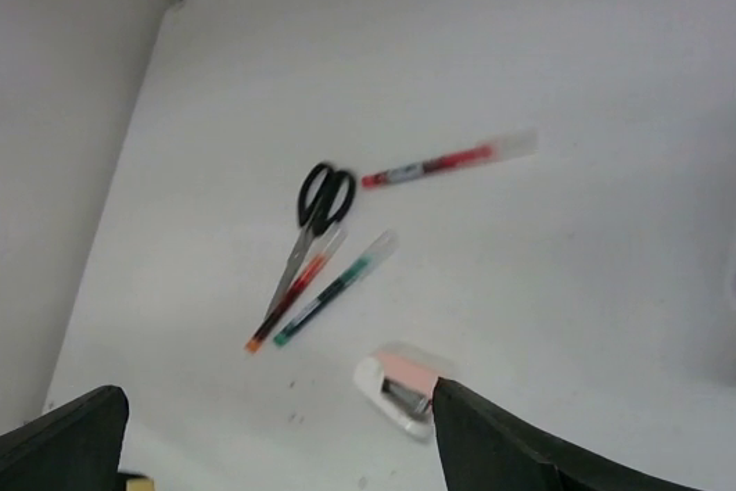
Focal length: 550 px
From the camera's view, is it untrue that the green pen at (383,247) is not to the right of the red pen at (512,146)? no
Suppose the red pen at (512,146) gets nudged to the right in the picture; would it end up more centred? no
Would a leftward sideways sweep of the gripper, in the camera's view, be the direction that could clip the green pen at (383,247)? no
